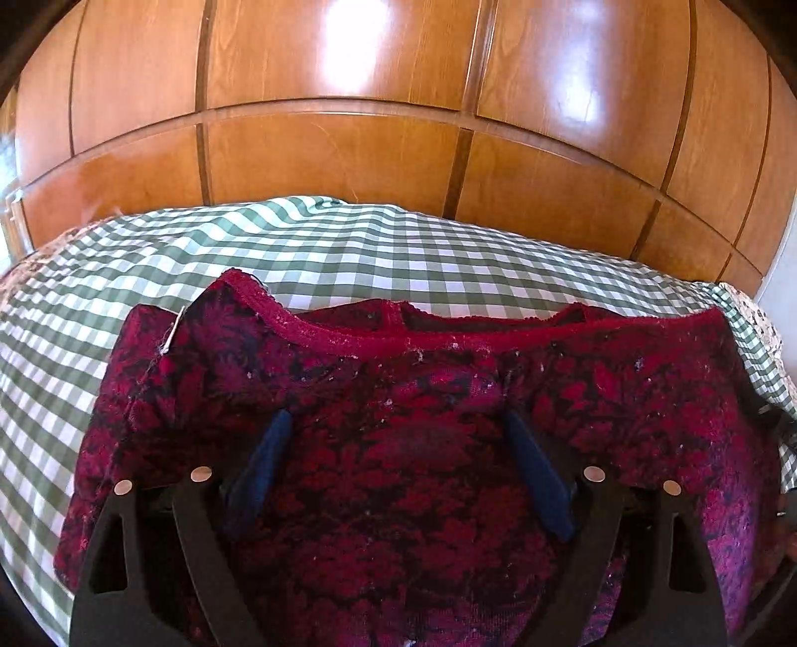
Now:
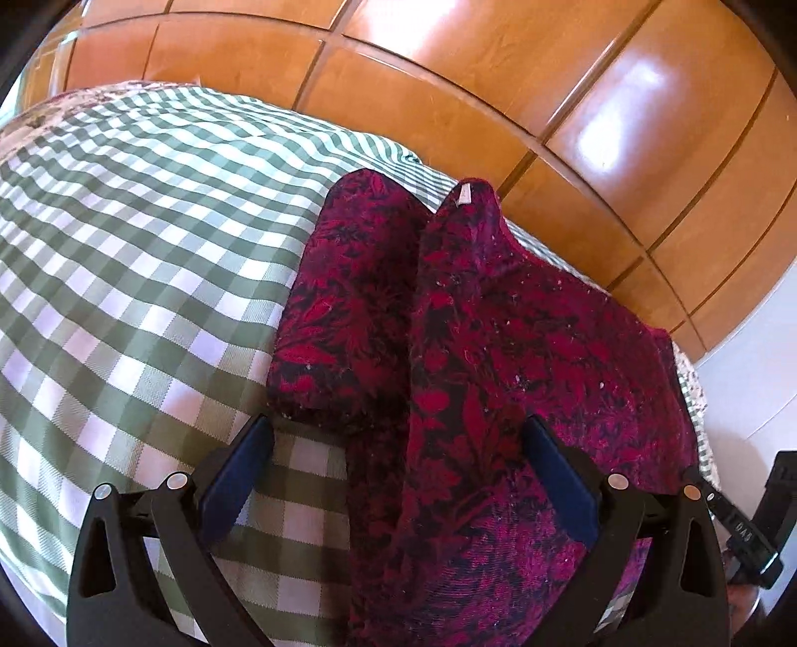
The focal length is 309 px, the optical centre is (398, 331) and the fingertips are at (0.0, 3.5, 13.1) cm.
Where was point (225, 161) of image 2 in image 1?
[94, 319]
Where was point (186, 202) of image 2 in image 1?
[61, 382]
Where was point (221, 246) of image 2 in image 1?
[74, 425]
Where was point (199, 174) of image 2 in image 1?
[77, 342]
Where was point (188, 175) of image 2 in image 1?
[69, 347]
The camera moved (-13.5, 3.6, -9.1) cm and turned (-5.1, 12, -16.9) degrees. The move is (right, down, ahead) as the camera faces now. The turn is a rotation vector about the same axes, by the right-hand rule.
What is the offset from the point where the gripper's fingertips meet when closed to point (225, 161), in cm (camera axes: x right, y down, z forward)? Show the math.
In image 1: (94, 319)
Lens distortion: too large to triangulate
Depth by eye ≈ 19.7 cm
Right of the camera ≈ -14.3 cm
Down from the camera ≈ -14.0 cm
Offset = (right, down, depth) − fingertips = (-14.3, -14.0, 19.7) − (0.0, 3.5, 13.1) = (-14.3, -17.5, 6.6) cm
Is that point where the fingertips would close? no
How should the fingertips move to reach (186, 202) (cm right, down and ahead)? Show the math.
In image 1: (61, 382)
Lens distortion: too large to triangulate
Depth by eye ≈ 15.3 cm
Right of the camera ≈ -13.9 cm
Down from the camera ≈ -8.4 cm
Offset = (right, down, depth) − fingertips = (-13.9, -8.4, 15.3) − (0.0, 3.5, 13.1) = (-13.9, -11.9, 2.2) cm
Is that point where the fingertips would close? no
